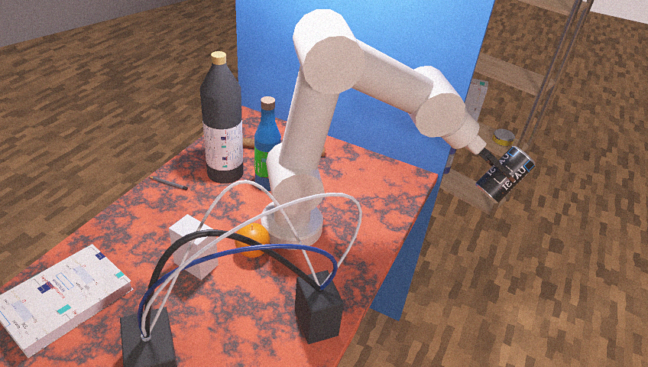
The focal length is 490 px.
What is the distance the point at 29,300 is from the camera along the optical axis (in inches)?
33.86

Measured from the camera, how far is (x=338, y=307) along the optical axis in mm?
825

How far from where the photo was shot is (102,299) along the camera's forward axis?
0.876 meters

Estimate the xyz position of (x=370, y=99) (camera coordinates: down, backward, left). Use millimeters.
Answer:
(-213, -1252, -117)

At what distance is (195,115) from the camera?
2.563 meters

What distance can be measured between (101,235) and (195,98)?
178.7 cm

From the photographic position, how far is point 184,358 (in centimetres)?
82.7

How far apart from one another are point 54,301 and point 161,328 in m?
0.238

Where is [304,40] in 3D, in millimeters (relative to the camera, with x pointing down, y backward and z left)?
(-231, -796, 31)

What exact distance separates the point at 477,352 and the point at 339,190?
0.821m

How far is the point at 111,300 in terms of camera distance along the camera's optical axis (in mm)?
898

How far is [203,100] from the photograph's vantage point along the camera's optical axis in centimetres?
105.5

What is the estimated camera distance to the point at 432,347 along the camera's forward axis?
1.613 m

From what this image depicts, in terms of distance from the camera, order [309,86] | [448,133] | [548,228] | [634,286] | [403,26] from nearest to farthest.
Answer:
[309,86]
[448,133]
[403,26]
[634,286]
[548,228]

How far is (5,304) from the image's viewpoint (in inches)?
33.48

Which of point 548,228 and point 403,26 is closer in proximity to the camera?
point 403,26

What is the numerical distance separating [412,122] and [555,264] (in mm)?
1100

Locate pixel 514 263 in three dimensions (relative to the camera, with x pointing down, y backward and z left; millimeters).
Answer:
(313, -1934, -748)

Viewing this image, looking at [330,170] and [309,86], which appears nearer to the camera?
[309,86]

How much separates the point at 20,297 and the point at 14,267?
102.4 cm

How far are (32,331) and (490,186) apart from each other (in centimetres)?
92.1

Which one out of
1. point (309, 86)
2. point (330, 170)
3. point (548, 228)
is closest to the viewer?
point (309, 86)

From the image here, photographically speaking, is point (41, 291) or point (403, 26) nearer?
point (41, 291)
